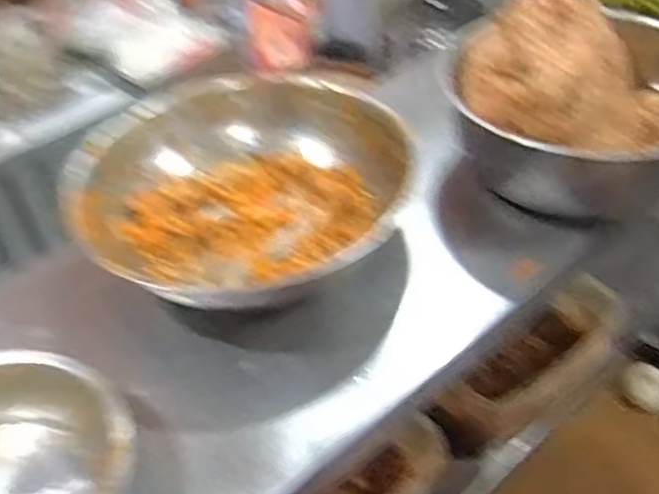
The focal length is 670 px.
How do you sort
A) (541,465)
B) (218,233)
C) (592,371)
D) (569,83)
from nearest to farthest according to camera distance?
(569,83) → (218,233) → (592,371) → (541,465)

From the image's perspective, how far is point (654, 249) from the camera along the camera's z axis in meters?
0.87

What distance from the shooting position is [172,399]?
0.43 m

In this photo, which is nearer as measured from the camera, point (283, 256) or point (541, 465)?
point (283, 256)

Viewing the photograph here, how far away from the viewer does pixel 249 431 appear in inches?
15.90

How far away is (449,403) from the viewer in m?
0.65

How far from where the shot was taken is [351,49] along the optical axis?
8.786 feet

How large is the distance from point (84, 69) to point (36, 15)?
19.6 centimetres

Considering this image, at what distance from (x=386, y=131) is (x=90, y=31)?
5.224ft

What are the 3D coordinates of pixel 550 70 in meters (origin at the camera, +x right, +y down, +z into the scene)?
(0.157, -0.126, 0.476)

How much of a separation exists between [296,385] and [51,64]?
65.54 inches

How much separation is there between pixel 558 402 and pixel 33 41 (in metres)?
1.68

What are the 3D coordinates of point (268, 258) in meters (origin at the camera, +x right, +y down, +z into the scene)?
(-0.046, 0.009, 0.501)

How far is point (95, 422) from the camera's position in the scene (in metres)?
0.38

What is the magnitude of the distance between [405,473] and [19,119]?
4.848ft

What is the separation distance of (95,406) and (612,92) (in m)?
0.42

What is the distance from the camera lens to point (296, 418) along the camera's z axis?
412 millimetres

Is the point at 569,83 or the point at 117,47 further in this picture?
the point at 117,47

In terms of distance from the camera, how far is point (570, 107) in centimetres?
47.7

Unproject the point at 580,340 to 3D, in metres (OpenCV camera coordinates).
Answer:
(0.260, 0.097, 0.693)

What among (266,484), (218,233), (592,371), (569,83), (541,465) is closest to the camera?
(266,484)

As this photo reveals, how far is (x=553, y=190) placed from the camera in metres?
0.48

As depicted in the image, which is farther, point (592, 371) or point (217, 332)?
point (592, 371)
